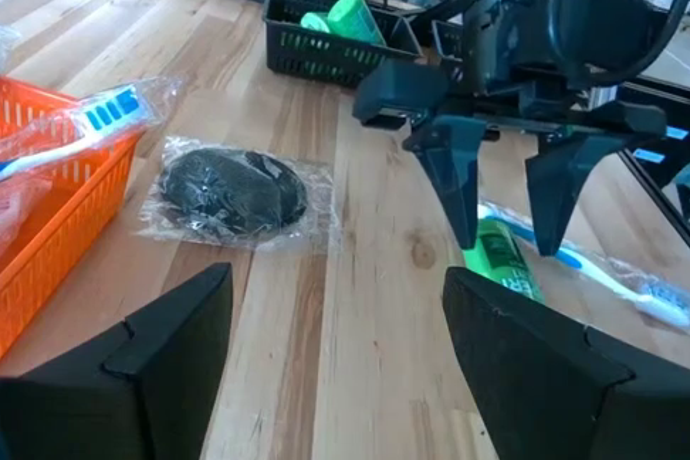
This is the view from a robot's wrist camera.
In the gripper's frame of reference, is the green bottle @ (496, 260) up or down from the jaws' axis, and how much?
2.7 inches down
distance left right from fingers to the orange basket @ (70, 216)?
4.4 inches to the left
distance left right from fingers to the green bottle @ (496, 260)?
4.4 inches to the right
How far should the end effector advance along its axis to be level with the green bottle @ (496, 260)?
6.4 inches
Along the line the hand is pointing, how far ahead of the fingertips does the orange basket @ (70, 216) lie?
3.7 inches
